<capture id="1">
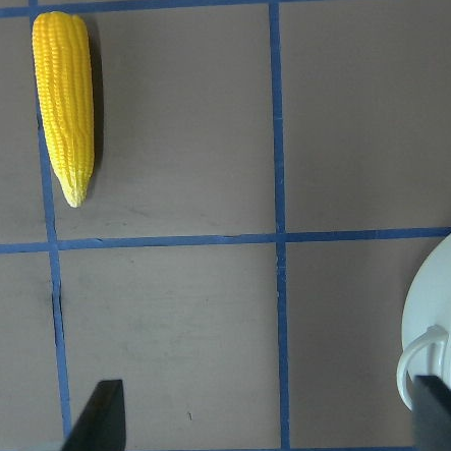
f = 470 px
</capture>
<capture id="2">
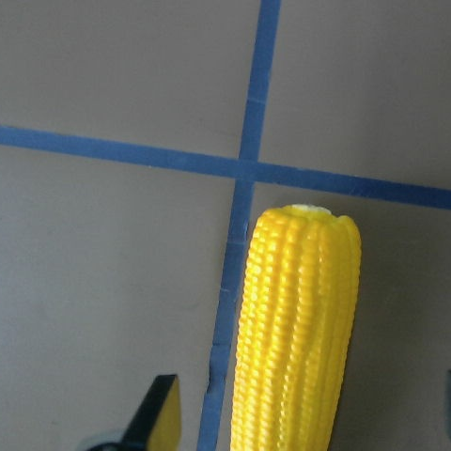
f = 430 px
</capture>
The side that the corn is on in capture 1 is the left.
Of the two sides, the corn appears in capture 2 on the right.
